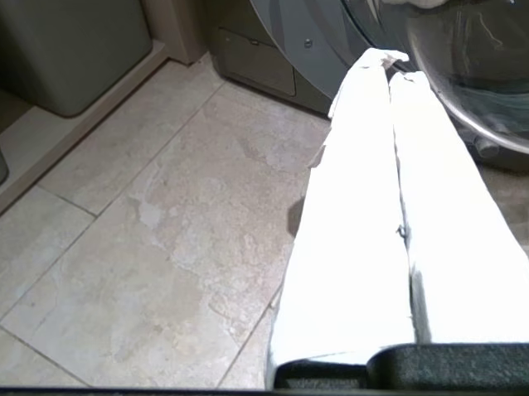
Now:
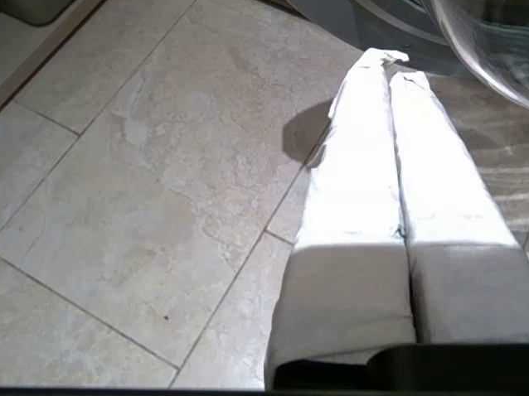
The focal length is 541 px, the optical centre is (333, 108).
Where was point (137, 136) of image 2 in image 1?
[150, 217]
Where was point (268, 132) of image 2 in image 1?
[274, 214]
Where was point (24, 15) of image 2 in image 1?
[56, 107]
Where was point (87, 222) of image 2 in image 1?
[98, 298]
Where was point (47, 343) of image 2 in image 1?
out of view
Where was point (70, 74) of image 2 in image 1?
[92, 162]
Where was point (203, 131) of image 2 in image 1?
[213, 213]
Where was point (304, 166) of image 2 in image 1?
hidden
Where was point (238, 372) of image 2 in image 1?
out of view
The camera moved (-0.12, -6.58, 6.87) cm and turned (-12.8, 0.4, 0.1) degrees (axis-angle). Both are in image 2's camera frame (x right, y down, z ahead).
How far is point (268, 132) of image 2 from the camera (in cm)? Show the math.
Same point in image 1: (274, 214)
Lens distortion: small
With the camera's turn undone = (274, 214) rotated by (12.8, -0.4, -0.1) degrees = (271, 92)
Parallax in y = 92 - 132 = -40 px
Pixels from centre = 92 - 108 = -16 px
Depth = (focal length × move down - pixels from centre × move ahead) / parallax = (541 × (-6.58) - (-16) × 6.87) / (-40) = (-3559.78 - (-109.92)) / (-40) = -3449.86 / (-40) = 86.2 cm
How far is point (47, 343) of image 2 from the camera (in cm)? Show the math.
Same point in image 1: out of view, so can't triangulate
Estimated depth ≈ 71.0 cm
